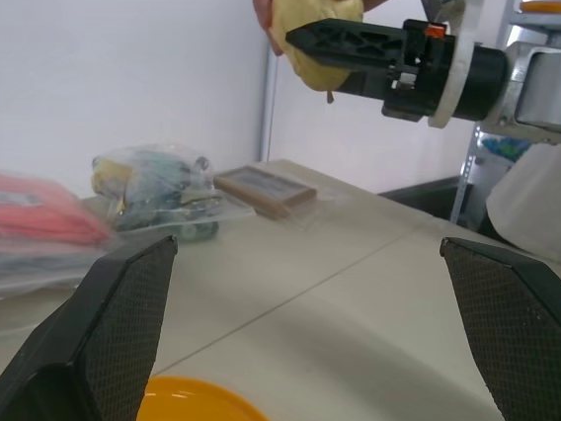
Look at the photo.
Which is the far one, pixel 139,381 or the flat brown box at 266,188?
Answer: The flat brown box at 266,188
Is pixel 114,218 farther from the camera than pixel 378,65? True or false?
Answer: True
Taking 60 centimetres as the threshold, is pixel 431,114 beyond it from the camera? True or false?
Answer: False
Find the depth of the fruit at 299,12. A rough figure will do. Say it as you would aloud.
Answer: Twenty-seven centimetres
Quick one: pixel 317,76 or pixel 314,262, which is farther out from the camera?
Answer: Pixel 314,262
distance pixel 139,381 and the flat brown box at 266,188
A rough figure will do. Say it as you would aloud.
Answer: Sixty centimetres
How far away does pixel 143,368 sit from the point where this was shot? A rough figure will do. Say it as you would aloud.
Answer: Eight centimetres
